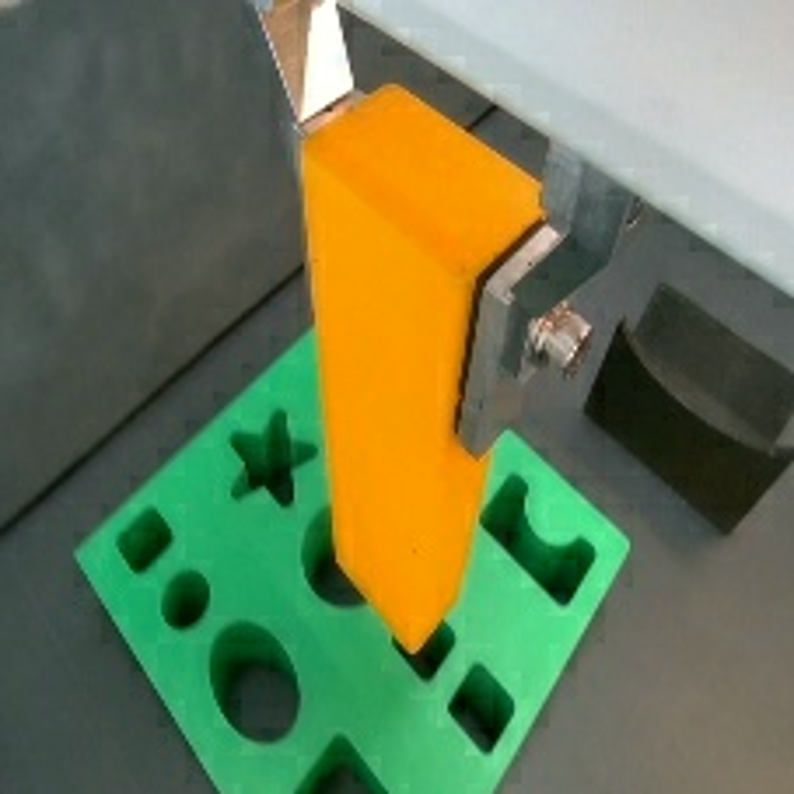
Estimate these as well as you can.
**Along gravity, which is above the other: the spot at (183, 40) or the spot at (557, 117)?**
the spot at (557, 117)

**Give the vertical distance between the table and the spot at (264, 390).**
46 millimeters

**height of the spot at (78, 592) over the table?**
0 millimeters

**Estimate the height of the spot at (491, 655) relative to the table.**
47 millimeters

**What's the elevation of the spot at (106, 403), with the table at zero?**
19 millimeters

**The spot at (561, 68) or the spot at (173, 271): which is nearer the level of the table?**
the spot at (173, 271)

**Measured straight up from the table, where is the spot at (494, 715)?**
21 millimeters

